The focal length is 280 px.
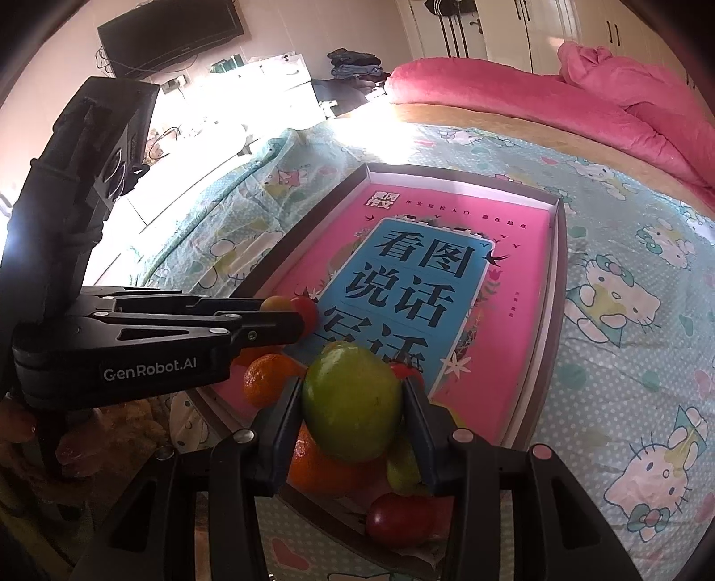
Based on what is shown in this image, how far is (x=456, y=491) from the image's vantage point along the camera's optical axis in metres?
0.062

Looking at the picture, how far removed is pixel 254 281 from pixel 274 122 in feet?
4.305

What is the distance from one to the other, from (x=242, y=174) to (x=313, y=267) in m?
0.377

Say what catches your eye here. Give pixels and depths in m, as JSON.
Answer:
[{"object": "large green fruit", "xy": [351, 402], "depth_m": 0.097}, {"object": "red fruit", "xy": [398, 521], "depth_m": 0.097}]

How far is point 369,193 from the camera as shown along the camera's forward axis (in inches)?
11.65

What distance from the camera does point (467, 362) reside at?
0.159m

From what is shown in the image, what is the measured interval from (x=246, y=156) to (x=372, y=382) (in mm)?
1291

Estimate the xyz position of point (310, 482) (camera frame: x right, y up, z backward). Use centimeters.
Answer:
(-2.1, -8.1, -11.2)

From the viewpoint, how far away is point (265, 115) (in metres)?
1.049

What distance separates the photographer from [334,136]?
45.7 cm

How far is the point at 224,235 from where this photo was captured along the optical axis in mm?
327

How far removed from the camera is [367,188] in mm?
303

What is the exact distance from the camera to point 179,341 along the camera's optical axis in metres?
0.072

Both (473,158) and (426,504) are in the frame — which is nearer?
(426,504)

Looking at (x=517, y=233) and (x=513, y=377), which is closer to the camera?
(x=513, y=377)

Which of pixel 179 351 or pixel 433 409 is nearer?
pixel 179 351

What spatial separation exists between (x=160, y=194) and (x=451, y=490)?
4.193ft

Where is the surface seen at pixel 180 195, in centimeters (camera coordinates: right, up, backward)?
(-73.9, 49.8, -91.6)
